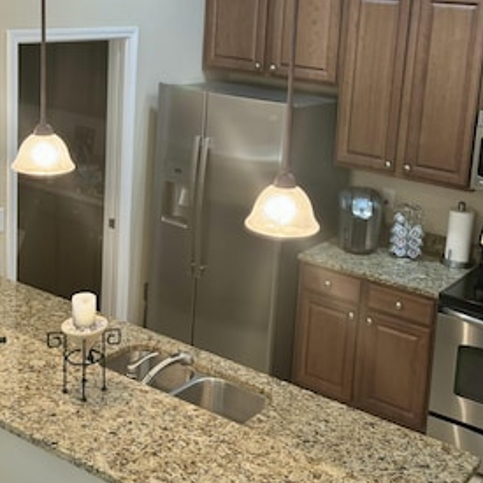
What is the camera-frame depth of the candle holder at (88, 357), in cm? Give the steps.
Edges: (84, 327), (84, 401)
True size parallel to the image plane ~ 23.4 cm
Size in pixels = 401 - 327 = 74 px
Focal length ~ 840 px
Depth = focal length * true size / size in pixels = 840 * 23.4 / 74 = 265.6 cm
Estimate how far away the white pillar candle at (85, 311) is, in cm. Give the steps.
Edges: (83, 291), (83, 330)
True size parallel to the image plane ~ 12.2 cm
Size in pixels = 330 - 291 = 39 px
Depth = focal length * true size / size in pixels = 840 * 12.2 / 39 = 262.8 cm
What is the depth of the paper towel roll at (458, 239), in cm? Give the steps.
Edges: (462, 201), (456, 268)
True size parallel to the image plane ~ 34.7 cm
Size in pixels = sqrt((462 - 456)**2 + (268 - 201)**2) = 67 px
Depth = focal length * true size / size in pixels = 840 * 34.7 / 67 = 435.0 cm
